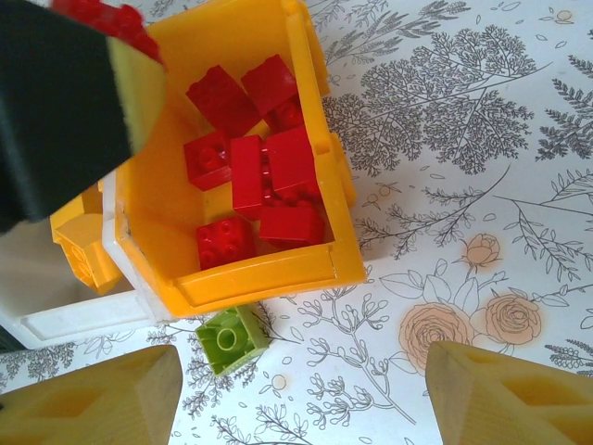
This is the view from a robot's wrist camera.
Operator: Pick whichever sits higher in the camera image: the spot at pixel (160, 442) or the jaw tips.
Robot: the jaw tips
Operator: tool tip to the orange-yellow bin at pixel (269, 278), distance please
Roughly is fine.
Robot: roughly 11 cm
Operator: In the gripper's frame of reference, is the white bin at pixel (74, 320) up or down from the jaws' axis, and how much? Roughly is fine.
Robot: down by 9 cm
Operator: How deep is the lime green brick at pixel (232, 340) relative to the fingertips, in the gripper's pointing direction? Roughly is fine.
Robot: roughly 10 cm
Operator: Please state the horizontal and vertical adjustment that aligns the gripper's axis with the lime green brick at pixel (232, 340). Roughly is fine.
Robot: left by 4 cm; down by 9 cm
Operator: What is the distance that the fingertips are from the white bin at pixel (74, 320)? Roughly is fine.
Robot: roughly 21 cm
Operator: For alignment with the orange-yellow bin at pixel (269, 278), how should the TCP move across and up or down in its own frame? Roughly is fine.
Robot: left by 2 cm; down by 4 cm
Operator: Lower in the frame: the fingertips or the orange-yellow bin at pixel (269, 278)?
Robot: the fingertips
